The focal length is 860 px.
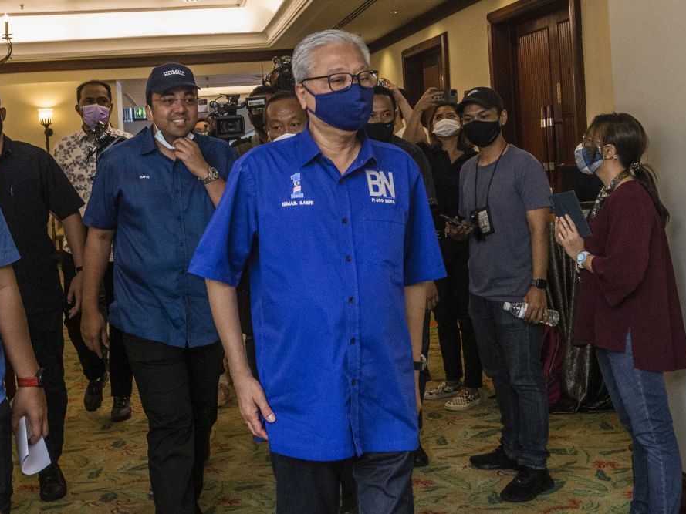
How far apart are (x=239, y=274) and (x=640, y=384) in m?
1.37

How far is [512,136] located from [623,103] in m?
4.70

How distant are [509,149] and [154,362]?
1606 mm

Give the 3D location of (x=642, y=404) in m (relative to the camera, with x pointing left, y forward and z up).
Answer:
(-0.92, 2.62, -0.45)

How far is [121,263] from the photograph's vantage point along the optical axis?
9.71ft

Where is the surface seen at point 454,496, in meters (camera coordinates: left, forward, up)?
(-0.45, 3.41, -0.96)

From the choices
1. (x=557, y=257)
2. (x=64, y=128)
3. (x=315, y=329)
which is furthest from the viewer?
(x=64, y=128)

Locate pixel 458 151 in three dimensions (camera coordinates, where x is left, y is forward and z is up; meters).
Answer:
(-0.66, 4.85, 0.60)

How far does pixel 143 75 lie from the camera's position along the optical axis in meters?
12.3

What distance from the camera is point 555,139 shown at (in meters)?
7.06

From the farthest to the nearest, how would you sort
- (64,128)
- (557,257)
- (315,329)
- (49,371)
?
1. (64,128)
2. (557,257)
3. (49,371)
4. (315,329)

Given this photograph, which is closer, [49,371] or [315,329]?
[315,329]

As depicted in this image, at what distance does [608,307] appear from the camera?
106 inches

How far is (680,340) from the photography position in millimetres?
2621

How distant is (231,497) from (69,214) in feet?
4.43

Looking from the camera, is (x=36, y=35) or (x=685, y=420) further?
(x=36, y=35)

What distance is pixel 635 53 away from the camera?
3.07 meters

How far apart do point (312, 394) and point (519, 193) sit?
1.76 metres

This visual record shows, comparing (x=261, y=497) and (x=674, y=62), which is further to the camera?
(x=261, y=497)

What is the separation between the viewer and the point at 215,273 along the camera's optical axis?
189 centimetres

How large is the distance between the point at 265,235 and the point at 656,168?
1.71m

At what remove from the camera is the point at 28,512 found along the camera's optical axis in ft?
11.3

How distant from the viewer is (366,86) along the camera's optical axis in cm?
194
